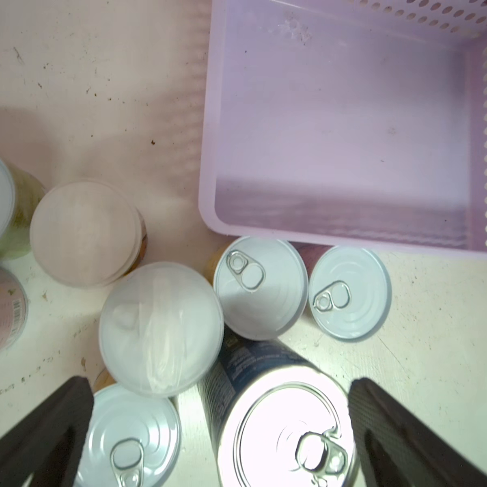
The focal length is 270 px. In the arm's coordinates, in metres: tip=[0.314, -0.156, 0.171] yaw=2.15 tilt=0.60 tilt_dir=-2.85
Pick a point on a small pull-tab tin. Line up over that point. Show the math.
Small pull-tab tin: at (131, 434)
Going straight down, the gripper lands at: (195, 340)
Error right in the image ≈ -0.039 m
Error up in the image ≈ -0.061 m
Image right, in the arm's axes = (cos(yaw), sin(yaw)) = (cos(2.15), sin(2.15)) = (-0.547, 0.837)
Image up, in the arm's axes = (-sin(yaw), cos(yaw)) = (-0.837, -0.547)
Move = error right · image right + error up · image up = -0.039 · (-0.547, 0.837) + (-0.061) · (-0.837, -0.547) = (0.072, 0.001) m
Goal = tip + move = (0.314, -0.156) + (0.072, 0.001) = (0.386, -0.155) m
Distance to move = √(0.072² + 0.001²) = 0.072 m
Lined up before the move (within 0.02 m)? 0.072 ≥ 0.02, so no
